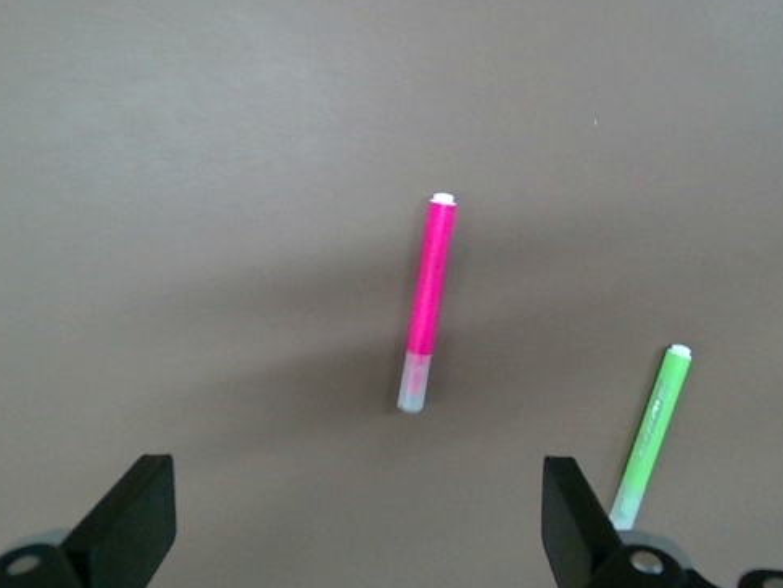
What lateral correction lines the TCP up with the lime-green marker @ [653, 434] in m? Use signs: + is left.
=> -0.175
Which way, and how far, should the hand shift sideways to be centered on the pink marker @ [429, 298] in m? Positive means left.
=> -0.027
How far forward of the tool tip is the lime-green marker @ [653, 434], along the tool axis in m?
=> 0.235
